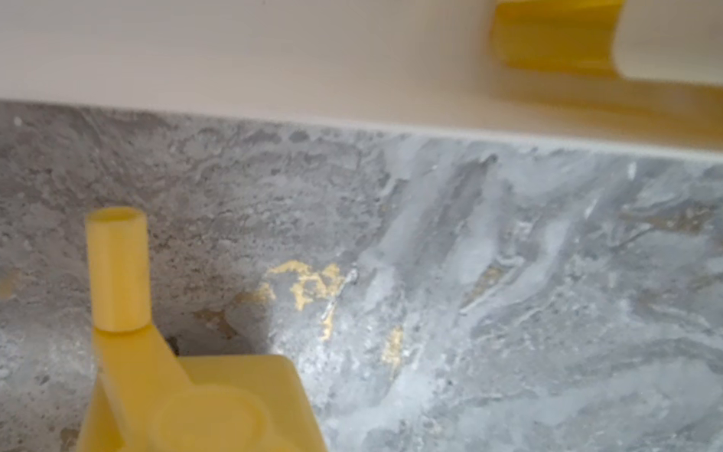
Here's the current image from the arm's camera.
I want to know how far the surface at <324, 213> is from the camera. 12.6 cm
Please tell me the depth of the surface at <428, 450> as seen from the camera. 15.8 cm
what depth is the surface at <1, 192> at 9.8 cm
Depth to the surface at <11, 444>, please. 11.3 cm
Work out whether the surface at <559, 309> or the surface at <63, 434> is the more distant one. the surface at <559, 309>
distance from camera to the surface at <418, 394>? 15.1 cm
